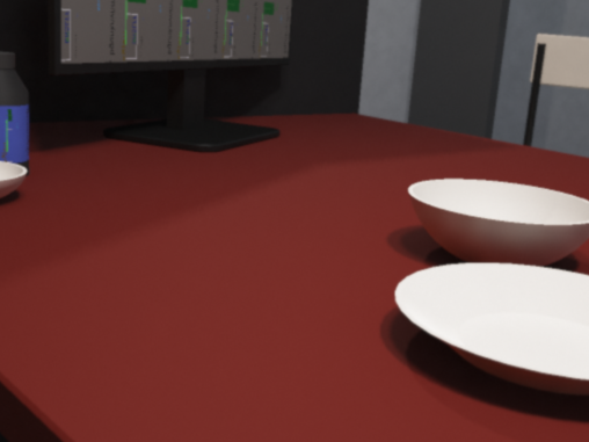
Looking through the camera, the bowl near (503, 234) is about 0.520 m away.
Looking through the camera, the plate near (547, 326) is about 0.445 m away.
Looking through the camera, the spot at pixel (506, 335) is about 0.426 m away.
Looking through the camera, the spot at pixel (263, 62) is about 1.214 m away.
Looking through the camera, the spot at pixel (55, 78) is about 1.088 m away.
